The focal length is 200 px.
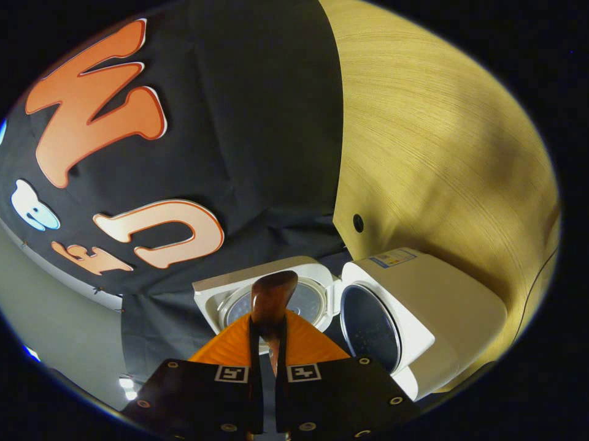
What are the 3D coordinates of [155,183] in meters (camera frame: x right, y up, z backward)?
(-0.274, 0.088, -0.318)

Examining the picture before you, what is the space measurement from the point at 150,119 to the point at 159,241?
0.371 metres

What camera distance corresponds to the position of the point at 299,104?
1.051 ft

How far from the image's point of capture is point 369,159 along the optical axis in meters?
0.412

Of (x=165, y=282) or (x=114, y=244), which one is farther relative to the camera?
(x=165, y=282)

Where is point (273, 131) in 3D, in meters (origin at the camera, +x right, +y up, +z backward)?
(-0.035, 0.196, -0.346)

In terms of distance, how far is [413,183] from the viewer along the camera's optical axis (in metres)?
0.311

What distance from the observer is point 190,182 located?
1.167 ft

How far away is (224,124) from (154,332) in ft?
3.587

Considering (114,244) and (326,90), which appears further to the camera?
(114,244)

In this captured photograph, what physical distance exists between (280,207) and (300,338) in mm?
451

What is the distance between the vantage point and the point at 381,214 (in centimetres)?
44.5

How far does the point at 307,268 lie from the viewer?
260 mm

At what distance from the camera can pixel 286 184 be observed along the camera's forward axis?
1.540 feet

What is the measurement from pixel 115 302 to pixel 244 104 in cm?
145.9

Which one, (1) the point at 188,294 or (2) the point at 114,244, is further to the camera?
(1) the point at 188,294

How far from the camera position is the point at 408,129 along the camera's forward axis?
26.2 cm
